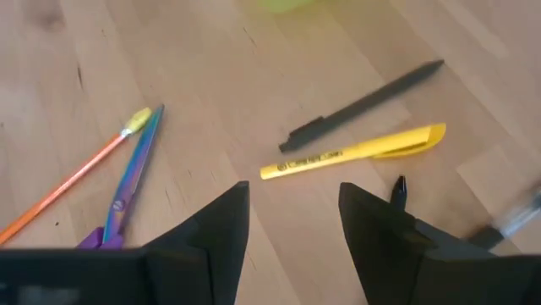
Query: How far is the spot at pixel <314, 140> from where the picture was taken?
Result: From the viewpoint of this photo, the spot at pixel <314, 140> is 0.22 m away.
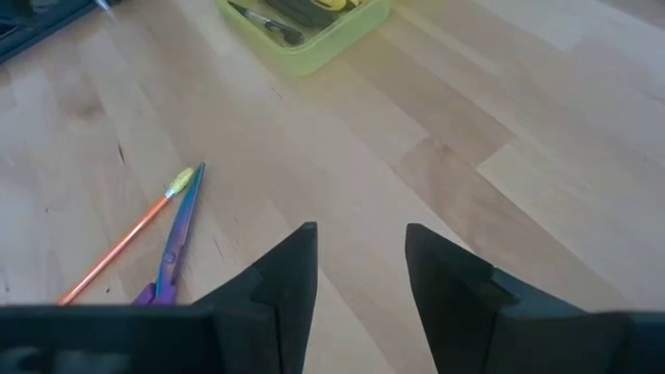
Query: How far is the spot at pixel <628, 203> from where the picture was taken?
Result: From the viewpoint of this photo, the spot at pixel <628, 203> is 0.23 m away.
